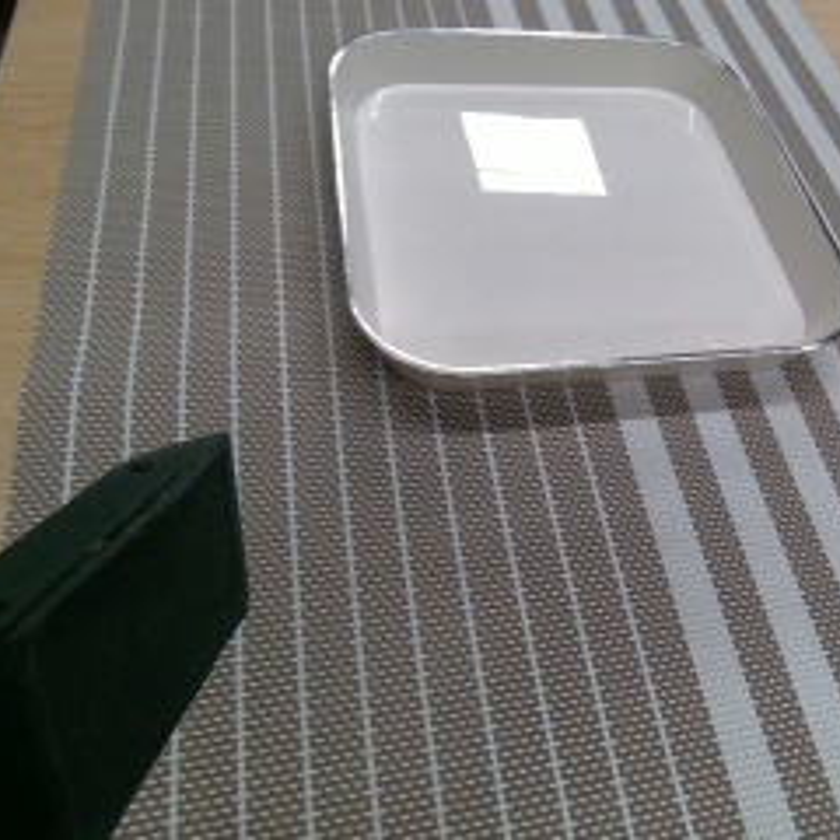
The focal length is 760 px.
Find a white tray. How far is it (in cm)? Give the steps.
Pixel: (593, 194)
Edge pixels: (342, 216), (796, 183)
Apparent size = sqrt((796 - 342)^2 + (216 - 183)^2) = 455 px
Actual size: about 15.1 cm
Depth = focal length * actual size / apparent size = 760 * 15.1 / 455 = 25.2 cm
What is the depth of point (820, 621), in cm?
18.9
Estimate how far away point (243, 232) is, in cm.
22.8
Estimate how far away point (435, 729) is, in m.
0.163
